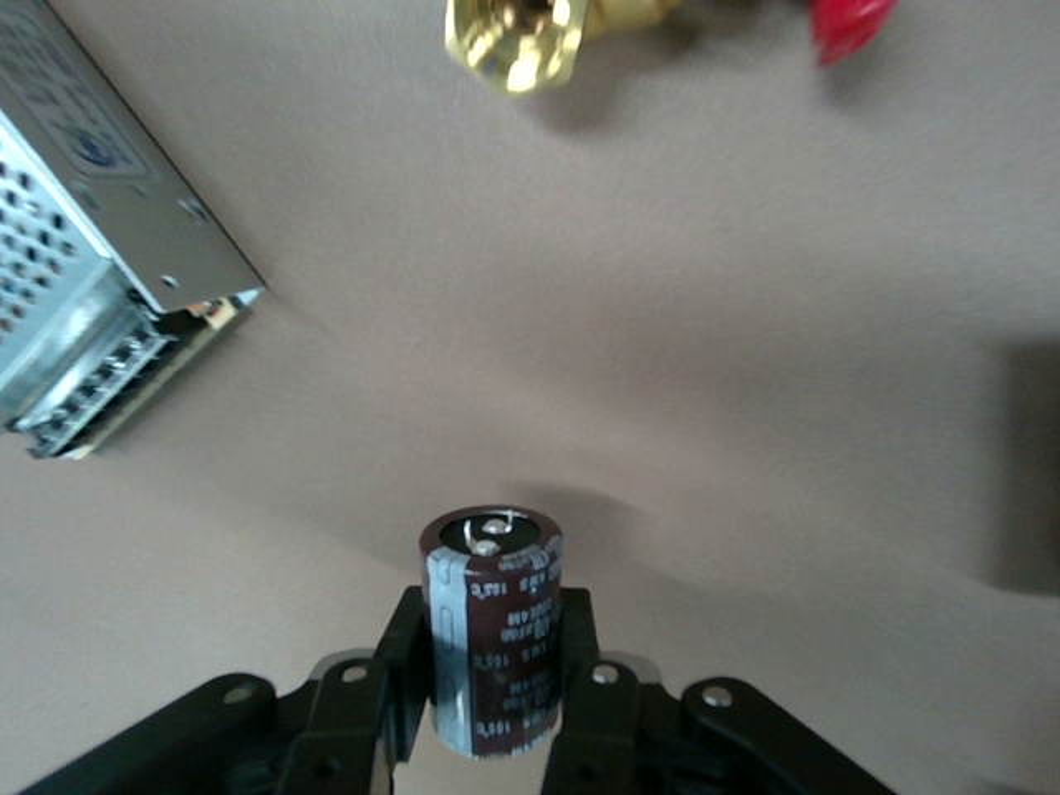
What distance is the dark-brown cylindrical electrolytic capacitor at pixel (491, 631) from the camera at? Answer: 12.7 centimeters
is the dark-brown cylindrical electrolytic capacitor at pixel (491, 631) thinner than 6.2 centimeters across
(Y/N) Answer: Y
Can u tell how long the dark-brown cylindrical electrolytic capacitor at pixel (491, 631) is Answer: 5.2 centimeters
